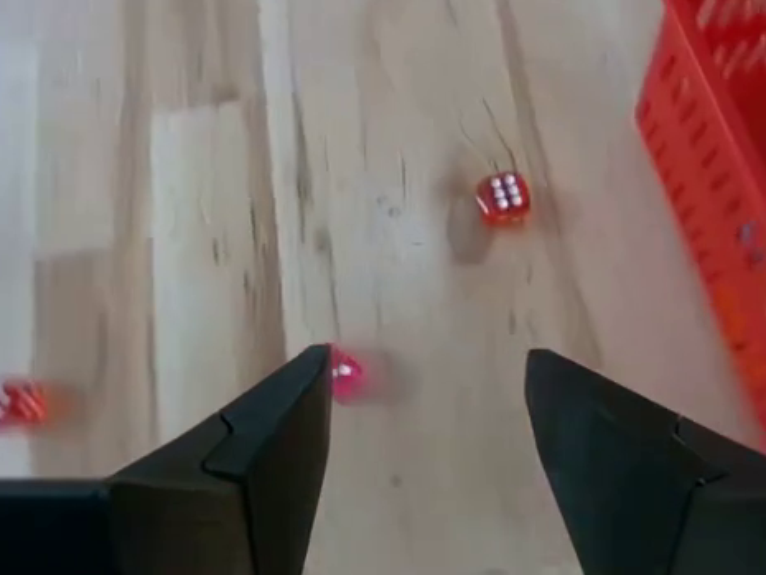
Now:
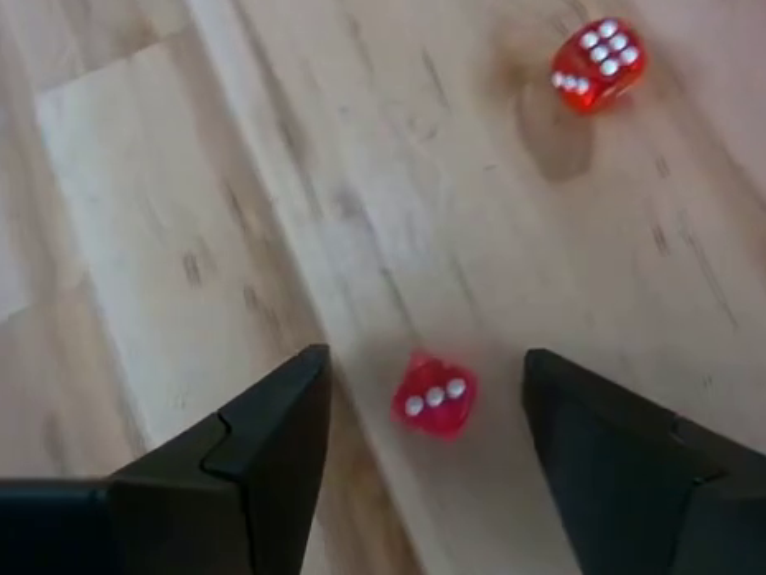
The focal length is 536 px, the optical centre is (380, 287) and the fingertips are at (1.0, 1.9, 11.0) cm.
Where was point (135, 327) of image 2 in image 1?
[172, 278]
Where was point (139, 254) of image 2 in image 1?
[186, 233]
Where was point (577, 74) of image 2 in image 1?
[485, 201]
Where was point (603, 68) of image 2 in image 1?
[499, 203]
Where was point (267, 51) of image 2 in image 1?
[304, 128]
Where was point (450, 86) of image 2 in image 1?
[412, 184]
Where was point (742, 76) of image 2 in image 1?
[599, 230]
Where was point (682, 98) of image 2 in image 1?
[557, 233]
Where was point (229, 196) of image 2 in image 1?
[251, 214]
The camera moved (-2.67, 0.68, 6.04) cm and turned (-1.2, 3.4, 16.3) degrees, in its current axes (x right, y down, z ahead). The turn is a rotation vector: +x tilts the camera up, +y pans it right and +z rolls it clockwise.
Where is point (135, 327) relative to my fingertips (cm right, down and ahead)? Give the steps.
Match in image 1: (172, 278)
Lens distortion: small
With the camera's turn undone = (172, 278) rotated by (1.2, -3.4, -16.3) degrees = (139, 331)
Shift in x = 139 - 135 = 4 px, too small to triangulate
Estimated depth ≈ 11.7 cm
Right of the camera = (x - centre x) · depth / focal length = (135 - 380) · 11.7 / 536 = -5.3 cm
Down from the camera = (y - centre y) · depth / focal length = (327 - 287) · 11.7 / 536 = 0.9 cm
From the fingertips = (right, down, depth) - fingertips = (-5.3, 0.9, 11.7) - (1.0, 1.9, 11.0) = (-6.3, -1.0, 0.7) cm
Between the fingers? no
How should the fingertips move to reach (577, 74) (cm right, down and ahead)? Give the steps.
Match in image 1: (485, 201)
Lens distortion: small
With the camera's turn undone = (485, 201) rotated by (1.2, -3.4, -16.3) degrees = (423, 169)
Shift in x = 423 - 577 = -154 px
Pixels from centre = 423 - 380 = 43 px
Depth = (focal length · move right - pixels from centre · move ahead) / shift = (536 · (-2.67) - 43 · 6.04) / (-154) = (-1431.12 - 259.72) / (-154) = -1690.84 / (-154) = 11.0 cm
Right of the camera = (x - centre x) · depth / focal length = (577 - 380) · 11.0 / 536 = 4.0 cm
Down from the camera = (y - centre y) · depth / focal length = (74 - 287) · 11.0 / 536 = -4.4 cm
From the fingertips = (right, down, depth) - fingertips = (4.0, -4.4, 11.0) - (1.0, 1.9, 11.0) = (3.0, -6.3, 0.0) cm
Between the fingers? no
